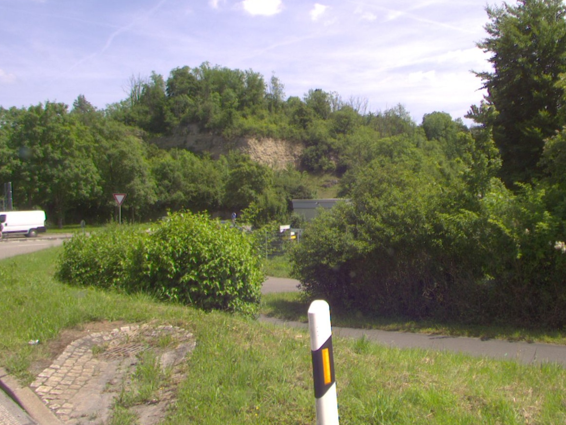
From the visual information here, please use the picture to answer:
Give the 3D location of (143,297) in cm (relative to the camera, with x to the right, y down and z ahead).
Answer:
(-224, 132, 784)

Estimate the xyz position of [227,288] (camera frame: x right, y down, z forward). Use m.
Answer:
(-0.92, 1.22, 8.00)

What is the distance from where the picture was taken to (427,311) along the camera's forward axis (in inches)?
500

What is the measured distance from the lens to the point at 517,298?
10825mm

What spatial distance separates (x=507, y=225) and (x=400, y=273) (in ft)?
11.4

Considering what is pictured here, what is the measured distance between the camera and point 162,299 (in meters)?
8.13

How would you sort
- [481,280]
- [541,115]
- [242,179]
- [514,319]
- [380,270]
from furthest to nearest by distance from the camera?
[242,179] → [541,115] → [380,270] → [481,280] → [514,319]

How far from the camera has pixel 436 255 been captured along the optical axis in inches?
491

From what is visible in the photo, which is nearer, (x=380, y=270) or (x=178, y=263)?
(x=178, y=263)

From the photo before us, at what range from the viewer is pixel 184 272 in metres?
8.21

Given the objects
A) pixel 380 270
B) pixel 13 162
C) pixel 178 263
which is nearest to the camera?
pixel 178 263

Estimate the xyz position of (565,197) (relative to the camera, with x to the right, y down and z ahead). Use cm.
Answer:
(725, -38, 1165)

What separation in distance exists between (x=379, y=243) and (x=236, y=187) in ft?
186

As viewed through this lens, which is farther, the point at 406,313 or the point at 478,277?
the point at 406,313

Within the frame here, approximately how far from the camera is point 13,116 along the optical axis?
51.7m

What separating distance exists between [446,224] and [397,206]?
1737 mm

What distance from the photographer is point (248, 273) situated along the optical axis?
326 inches

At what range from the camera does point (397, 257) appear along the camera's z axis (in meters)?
13.2

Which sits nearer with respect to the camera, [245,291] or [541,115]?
[245,291]

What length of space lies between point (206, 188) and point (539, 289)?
6545 cm

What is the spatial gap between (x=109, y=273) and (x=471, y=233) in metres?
8.64

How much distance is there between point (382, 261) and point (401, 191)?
2092mm

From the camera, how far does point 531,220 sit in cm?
1054
